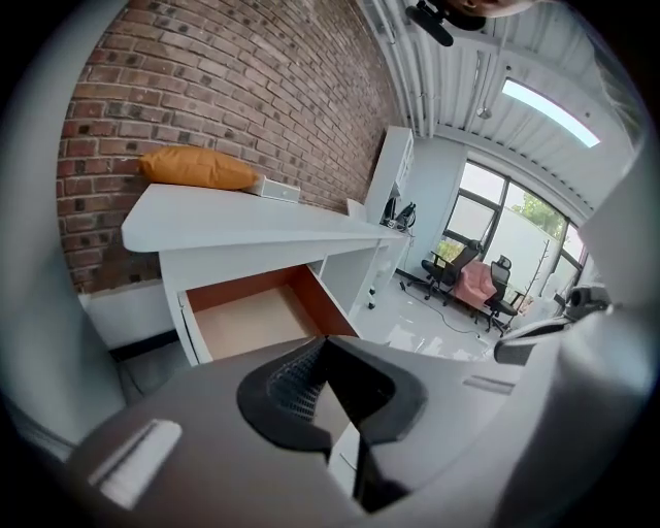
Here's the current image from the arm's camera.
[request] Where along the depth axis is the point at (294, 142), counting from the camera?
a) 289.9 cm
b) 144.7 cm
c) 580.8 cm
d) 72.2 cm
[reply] d
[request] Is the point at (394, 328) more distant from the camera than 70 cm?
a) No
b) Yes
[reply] b
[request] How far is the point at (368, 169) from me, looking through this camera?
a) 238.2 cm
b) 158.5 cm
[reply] b
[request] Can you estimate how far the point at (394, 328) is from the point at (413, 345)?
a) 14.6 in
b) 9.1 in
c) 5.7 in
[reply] b
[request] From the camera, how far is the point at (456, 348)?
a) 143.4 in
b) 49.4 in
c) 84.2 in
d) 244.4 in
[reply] b
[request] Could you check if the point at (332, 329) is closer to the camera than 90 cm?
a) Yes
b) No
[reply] a
